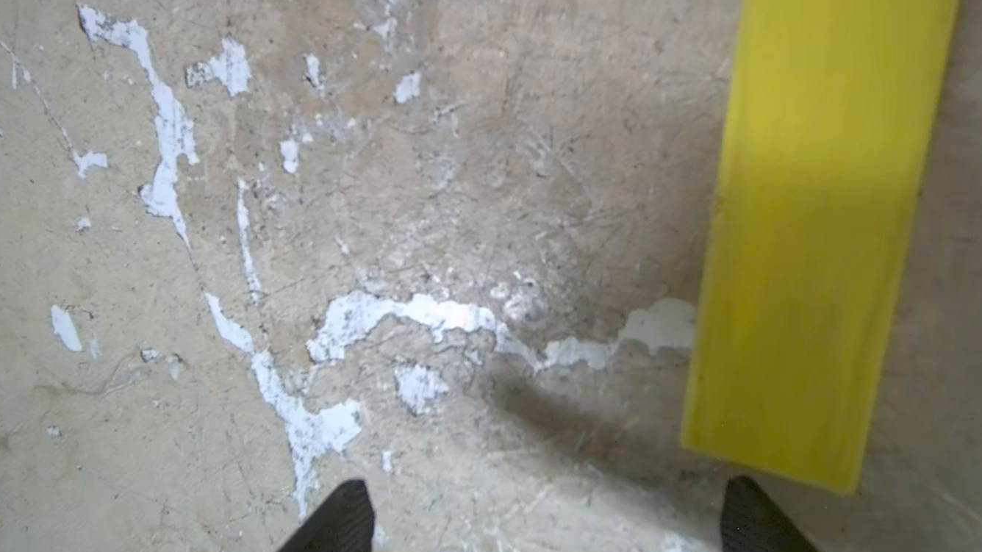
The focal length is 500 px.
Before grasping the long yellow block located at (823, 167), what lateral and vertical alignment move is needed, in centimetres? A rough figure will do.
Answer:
Right by 4 centimetres and up by 6 centimetres.
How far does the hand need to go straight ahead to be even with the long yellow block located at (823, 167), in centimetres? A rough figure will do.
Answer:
About 1 centimetre.
